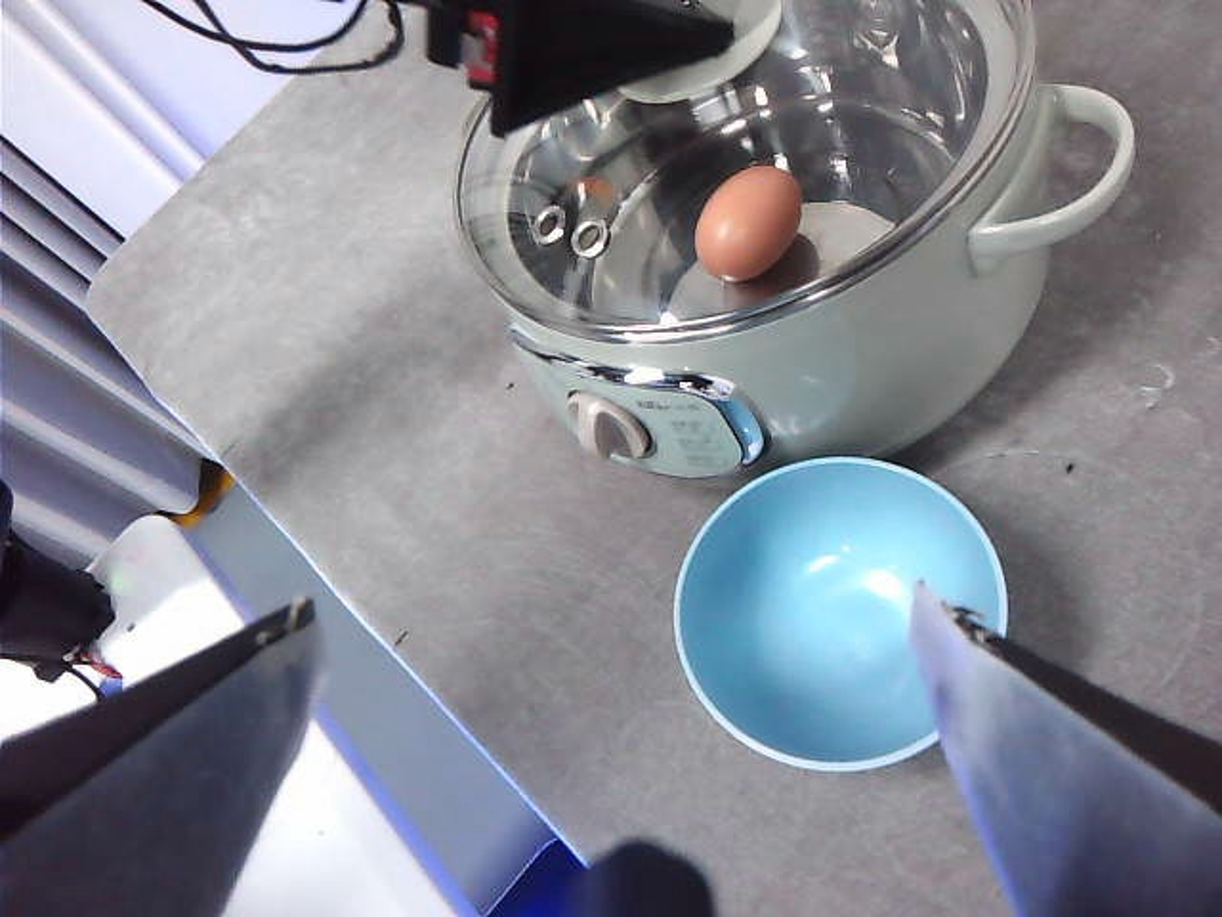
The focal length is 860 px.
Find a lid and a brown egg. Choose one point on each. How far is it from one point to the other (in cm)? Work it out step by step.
Lid: pixel (884, 100), depth: about 39.7 cm
Brown egg: pixel (753, 211), depth: about 38.7 cm
Offset across the image: about 8.2 cm
Depth offset = 39.7 - 38.7 = 1.0 cm
Straight-line distance = sqrt(offset across the image^2 + depth offset^2) = sqrt(8.2^2 + 1.0^2) = 8.3 cm
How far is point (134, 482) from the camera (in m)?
1.587
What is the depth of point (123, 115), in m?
1.292
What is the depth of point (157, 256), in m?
0.746
